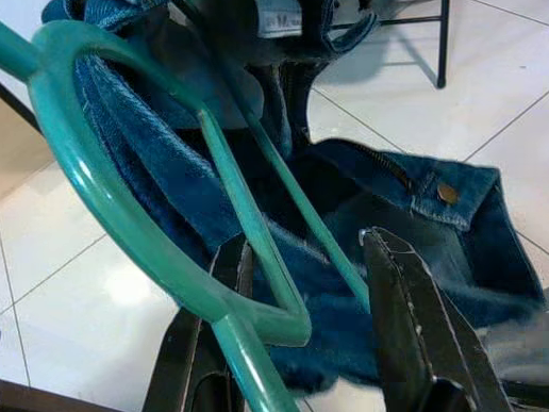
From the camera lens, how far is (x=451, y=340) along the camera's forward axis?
0.072 m

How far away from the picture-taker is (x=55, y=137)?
64 millimetres

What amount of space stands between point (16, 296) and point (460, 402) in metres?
1.248

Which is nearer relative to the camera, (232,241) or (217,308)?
(217,308)

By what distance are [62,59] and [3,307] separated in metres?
1.234

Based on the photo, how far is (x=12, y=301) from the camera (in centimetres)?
108.7

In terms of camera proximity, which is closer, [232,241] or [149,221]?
[149,221]

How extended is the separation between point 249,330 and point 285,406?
1.3 centimetres

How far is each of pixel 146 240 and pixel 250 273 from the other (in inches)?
1.61

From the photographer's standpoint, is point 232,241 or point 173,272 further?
point 232,241

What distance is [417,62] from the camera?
115.7cm

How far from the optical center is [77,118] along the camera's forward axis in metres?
0.067

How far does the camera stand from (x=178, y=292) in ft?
0.222

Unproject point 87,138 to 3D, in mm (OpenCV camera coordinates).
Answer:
(-29, -10, 65)

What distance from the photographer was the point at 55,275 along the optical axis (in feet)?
3.582

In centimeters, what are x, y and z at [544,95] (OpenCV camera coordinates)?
(62.0, -25.5, 98.2)

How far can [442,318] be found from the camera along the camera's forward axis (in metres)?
0.075

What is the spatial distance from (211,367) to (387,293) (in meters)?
0.038

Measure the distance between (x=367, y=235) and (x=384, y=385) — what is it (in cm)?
3.7

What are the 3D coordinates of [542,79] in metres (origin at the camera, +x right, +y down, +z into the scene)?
(0.631, -0.299, 1.007)

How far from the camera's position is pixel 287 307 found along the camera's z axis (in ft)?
0.304
